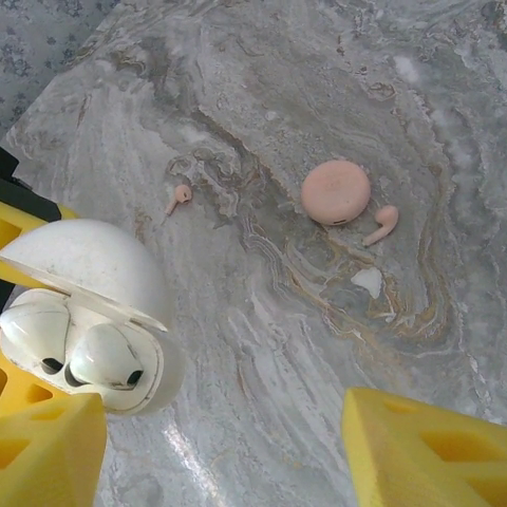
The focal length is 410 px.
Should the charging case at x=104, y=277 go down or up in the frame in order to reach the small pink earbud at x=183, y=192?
up

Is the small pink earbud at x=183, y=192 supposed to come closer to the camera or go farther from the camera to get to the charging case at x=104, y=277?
closer

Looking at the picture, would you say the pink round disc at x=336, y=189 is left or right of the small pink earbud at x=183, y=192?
right

